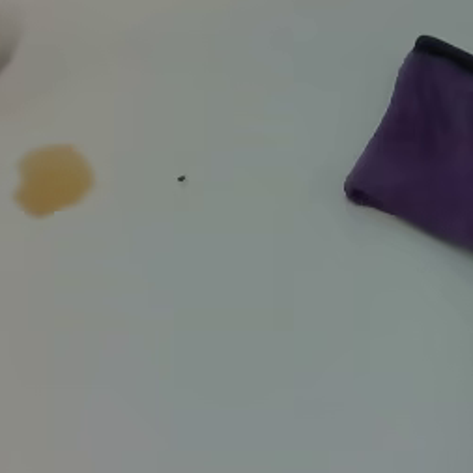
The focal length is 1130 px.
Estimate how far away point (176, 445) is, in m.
0.522
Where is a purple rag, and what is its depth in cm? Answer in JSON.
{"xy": [464, 159], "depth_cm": 59.6}
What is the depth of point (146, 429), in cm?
52.5
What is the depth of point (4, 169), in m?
0.599
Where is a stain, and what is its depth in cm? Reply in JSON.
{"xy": [58, 174], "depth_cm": 59.8}
